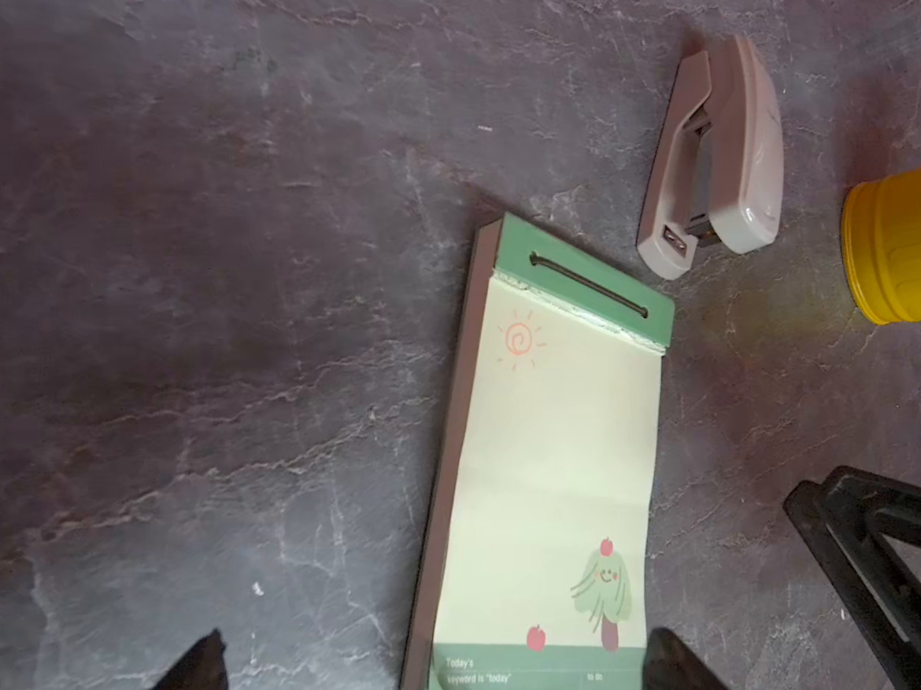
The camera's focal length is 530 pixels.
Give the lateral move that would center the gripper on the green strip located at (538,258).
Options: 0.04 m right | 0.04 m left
0.04 m right
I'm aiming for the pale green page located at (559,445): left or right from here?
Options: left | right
right
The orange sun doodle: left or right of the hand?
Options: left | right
right
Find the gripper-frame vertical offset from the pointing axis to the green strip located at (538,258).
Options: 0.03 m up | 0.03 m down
0.03 m up
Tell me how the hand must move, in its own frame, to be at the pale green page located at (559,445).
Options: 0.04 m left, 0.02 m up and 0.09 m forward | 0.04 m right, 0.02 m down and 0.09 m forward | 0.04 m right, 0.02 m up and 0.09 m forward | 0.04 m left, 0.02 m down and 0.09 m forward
0.04 m right, 0.02 m down and 0.09 m forward
